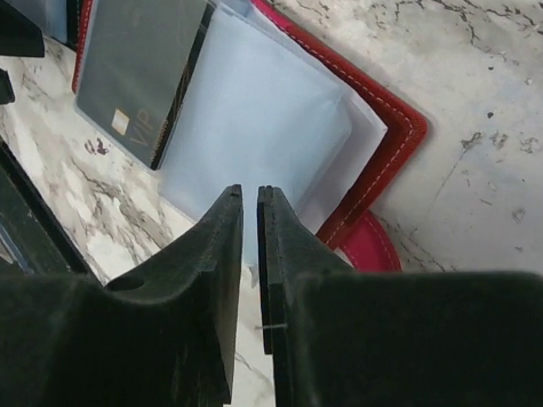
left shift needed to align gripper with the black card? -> yes
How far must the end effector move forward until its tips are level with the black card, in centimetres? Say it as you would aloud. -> seven centimetres
